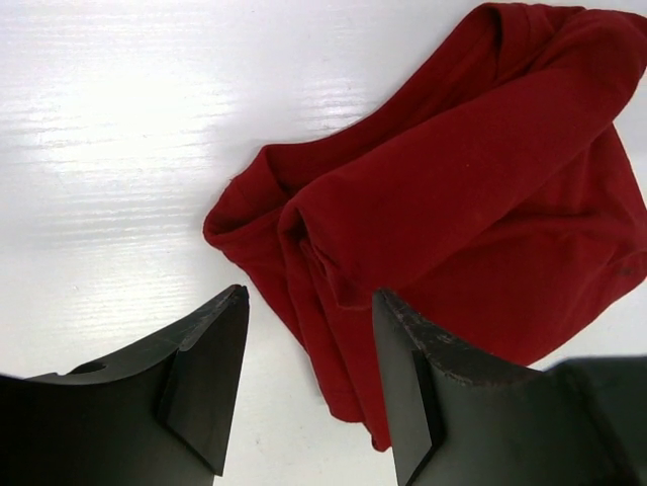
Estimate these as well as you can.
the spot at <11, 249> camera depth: 8 inches.
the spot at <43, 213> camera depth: 8 inches.
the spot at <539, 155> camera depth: 8 inches.
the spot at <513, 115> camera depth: 8 inches.
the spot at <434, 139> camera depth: 7 inches.
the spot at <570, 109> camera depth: 8 inches.
